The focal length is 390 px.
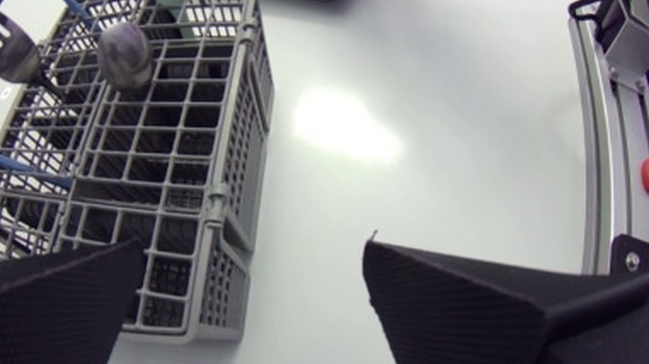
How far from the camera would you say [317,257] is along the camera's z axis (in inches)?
10.51

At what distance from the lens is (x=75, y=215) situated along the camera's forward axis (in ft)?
0.488

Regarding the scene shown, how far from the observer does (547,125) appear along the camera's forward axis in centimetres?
31.3

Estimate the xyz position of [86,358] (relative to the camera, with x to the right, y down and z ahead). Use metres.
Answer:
(-0.049, 0.040, 0.065)

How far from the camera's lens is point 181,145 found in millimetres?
169

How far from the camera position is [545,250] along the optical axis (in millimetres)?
267

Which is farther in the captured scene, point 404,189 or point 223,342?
point 404,189

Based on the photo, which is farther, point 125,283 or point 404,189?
point 404,189

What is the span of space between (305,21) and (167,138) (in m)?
0.241

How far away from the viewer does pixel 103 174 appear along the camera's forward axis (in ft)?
0.529

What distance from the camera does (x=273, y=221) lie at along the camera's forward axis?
10.92 inches

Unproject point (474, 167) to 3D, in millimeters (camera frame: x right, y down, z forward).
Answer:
(122, -10, 296)

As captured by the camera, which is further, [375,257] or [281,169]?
[281,169]

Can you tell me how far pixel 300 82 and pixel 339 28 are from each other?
0.078 metres

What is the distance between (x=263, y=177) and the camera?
0.954 feet

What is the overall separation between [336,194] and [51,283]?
0.239 meters

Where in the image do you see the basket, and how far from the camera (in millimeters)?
(149,143), 171 millimeters

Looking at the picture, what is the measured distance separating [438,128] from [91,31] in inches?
10.76
